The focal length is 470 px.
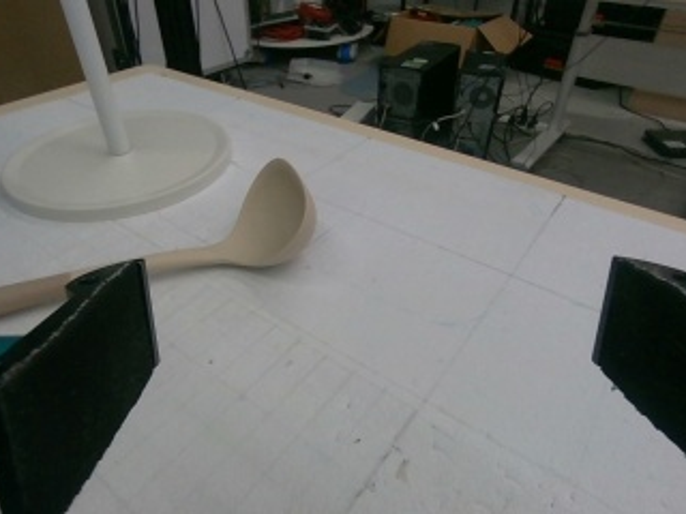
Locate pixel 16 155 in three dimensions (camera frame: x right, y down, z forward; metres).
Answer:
(-0.319, -0.099, 0.438)

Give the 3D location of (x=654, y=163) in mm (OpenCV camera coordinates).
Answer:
(1210, -363, 1849)

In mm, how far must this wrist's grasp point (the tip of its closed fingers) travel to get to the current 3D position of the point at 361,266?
217

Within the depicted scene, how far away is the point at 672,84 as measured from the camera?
5.829 feet

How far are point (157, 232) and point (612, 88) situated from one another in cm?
280.1

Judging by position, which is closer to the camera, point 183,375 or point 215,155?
point 183,375

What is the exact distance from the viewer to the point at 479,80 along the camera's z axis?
1636mm

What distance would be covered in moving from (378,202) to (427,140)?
1480 mm

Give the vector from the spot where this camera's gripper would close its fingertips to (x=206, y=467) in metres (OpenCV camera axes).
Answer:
(-0.067, 0.092, 0.101)

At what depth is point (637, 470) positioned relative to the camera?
0.218 m

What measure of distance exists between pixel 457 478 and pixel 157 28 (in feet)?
5.644

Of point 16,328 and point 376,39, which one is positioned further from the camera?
point 376,39

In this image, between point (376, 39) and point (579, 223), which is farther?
point (376, 39)

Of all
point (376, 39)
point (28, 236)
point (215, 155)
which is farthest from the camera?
point (376, 39)

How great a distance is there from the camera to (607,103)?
2.346 meters

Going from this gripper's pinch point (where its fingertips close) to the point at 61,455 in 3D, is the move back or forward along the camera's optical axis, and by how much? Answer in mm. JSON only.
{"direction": "back", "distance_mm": 52}

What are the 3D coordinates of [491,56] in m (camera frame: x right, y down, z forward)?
(0.561, -0.757, 1.774)

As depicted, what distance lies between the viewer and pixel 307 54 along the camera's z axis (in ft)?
9.509

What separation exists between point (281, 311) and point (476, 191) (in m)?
0.216

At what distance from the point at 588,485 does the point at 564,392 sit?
49mm

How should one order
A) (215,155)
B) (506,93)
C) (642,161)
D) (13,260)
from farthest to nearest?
(506,93)
(642,161)
(215,155)
(13,260)

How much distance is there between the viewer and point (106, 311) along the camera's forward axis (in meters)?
0.071

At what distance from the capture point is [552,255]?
13.48 inches

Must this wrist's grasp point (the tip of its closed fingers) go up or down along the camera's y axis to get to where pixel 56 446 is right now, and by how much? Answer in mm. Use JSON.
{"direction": "down", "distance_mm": 19}

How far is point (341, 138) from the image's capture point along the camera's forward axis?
1.631ft

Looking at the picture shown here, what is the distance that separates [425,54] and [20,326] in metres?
1.760

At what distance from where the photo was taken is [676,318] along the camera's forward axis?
0.241ft
